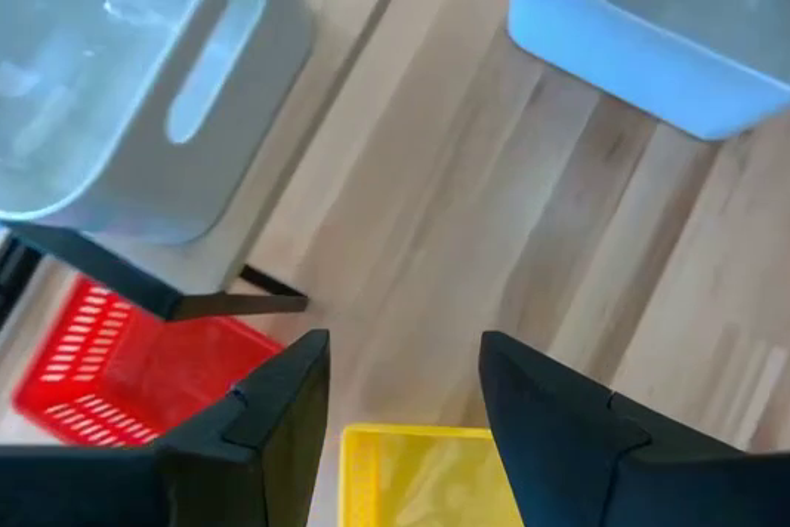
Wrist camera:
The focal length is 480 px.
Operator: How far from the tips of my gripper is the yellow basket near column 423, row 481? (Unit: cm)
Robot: 24.0 cm
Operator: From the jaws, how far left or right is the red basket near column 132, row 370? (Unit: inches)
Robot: 7.2 in to the left
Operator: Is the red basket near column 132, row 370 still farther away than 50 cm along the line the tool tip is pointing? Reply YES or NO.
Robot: NO
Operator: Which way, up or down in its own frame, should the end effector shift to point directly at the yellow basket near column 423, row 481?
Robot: down
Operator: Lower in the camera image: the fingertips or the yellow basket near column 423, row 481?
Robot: the yellow basket near column 423, row 481
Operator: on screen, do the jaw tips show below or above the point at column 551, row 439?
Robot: above
